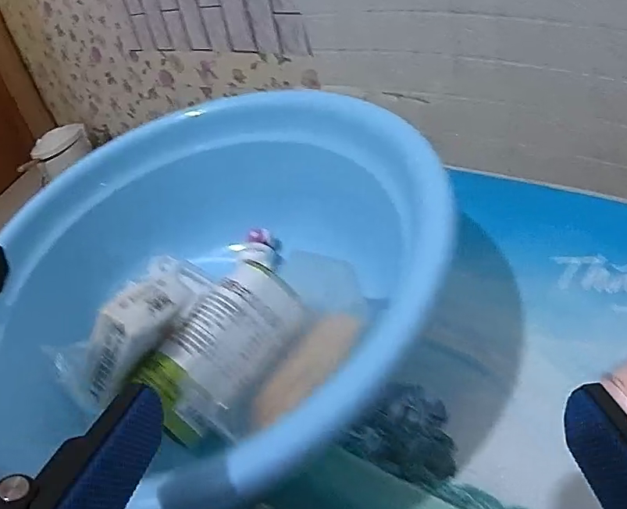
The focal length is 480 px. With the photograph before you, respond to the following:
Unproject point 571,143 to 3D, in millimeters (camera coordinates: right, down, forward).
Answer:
(416, -182, 680)

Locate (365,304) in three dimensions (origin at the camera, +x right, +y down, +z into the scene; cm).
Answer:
(2.6, 2.6, 24.3)

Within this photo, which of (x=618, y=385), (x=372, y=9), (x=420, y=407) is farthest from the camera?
(x=372, y=9)

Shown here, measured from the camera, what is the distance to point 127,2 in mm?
1079

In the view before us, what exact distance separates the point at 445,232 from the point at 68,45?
173.3 centimetres

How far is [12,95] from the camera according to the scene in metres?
1.809

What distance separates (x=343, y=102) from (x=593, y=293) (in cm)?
17.5

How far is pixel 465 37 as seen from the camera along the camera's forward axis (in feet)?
2.187

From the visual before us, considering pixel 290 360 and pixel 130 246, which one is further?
pixel 130 246

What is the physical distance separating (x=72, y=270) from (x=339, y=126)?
18.8cm

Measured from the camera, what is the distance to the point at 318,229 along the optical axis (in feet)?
0.921

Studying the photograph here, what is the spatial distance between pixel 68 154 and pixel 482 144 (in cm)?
147.8

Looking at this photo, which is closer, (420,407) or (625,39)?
(420,407)

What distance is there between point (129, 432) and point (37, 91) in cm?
230.7

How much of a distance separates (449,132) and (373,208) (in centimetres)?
65.6

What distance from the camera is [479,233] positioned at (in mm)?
288

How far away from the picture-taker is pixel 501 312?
9.51 inches

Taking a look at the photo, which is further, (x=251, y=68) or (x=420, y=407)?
(x=251, y=68)

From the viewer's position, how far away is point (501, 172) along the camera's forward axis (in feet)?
2.657

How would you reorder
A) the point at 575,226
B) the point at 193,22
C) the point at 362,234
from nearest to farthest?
the point at 362,234
the point at 575,226
the point at 193,22

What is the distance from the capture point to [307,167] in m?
0.275

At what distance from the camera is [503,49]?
64.4 cm

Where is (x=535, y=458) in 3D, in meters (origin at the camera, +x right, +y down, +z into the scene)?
(0.095, 0.091, 0.180)
